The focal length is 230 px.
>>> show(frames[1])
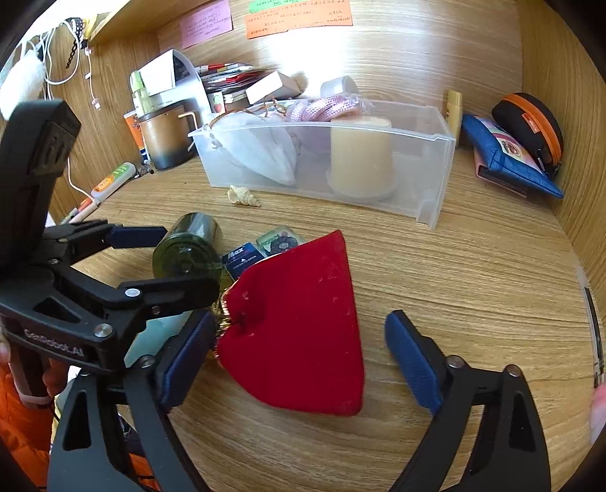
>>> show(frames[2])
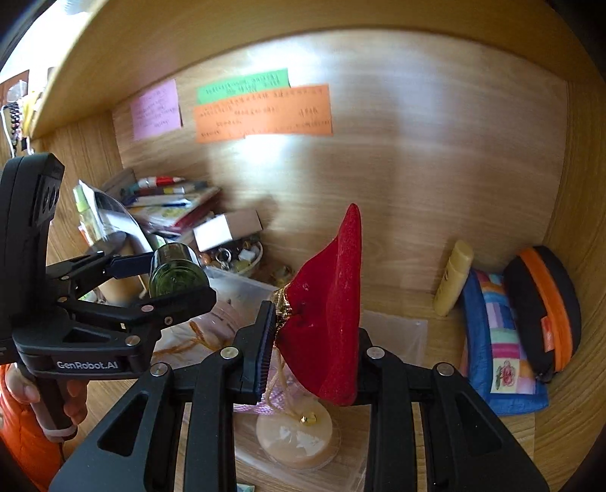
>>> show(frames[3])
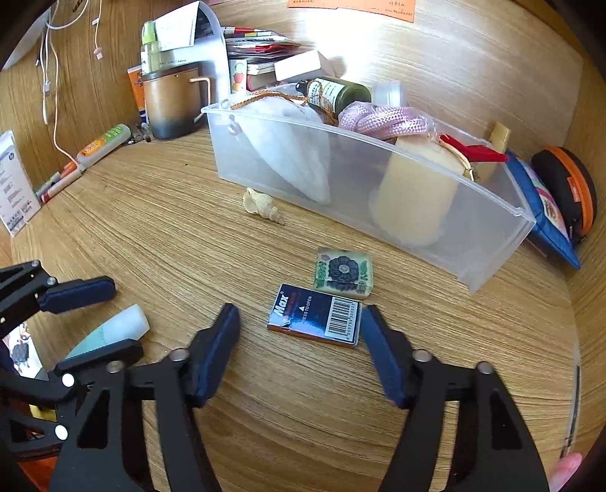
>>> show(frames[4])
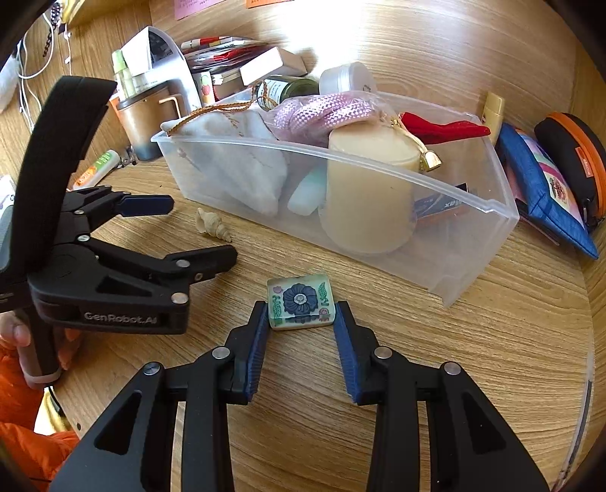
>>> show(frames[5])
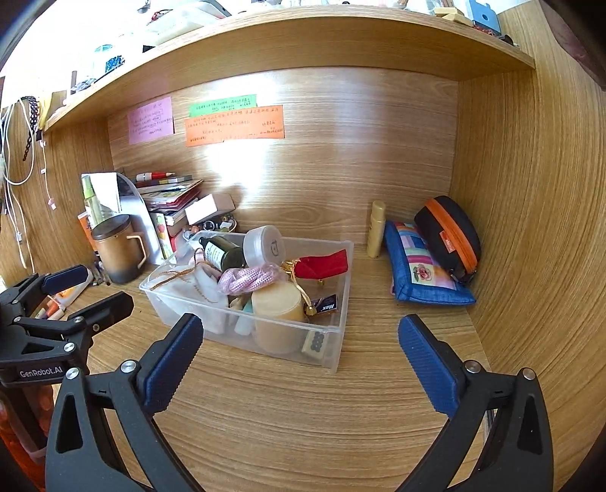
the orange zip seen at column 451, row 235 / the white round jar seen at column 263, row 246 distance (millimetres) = 254
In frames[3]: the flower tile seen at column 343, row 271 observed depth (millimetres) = 135
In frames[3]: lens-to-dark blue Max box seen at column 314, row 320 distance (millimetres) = 120
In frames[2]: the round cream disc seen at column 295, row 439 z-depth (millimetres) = 120
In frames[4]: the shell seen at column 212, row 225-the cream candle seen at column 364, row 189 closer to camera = cream candle
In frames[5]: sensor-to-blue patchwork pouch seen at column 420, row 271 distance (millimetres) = 287
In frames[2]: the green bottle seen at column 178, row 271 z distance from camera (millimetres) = 135
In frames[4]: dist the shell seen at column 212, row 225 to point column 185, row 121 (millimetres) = 82
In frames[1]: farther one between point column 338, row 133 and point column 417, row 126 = point column 417, row 126
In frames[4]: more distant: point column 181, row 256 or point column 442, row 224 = point column 181, row 256
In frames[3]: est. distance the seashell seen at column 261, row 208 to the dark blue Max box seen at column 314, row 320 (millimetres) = 93
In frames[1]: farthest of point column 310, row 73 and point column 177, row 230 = point column 310, row 73
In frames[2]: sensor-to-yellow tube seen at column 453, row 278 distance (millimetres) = 237
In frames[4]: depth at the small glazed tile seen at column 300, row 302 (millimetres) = 123
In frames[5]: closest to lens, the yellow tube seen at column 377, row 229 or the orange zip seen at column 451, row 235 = orange zip
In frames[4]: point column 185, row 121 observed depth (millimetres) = 133
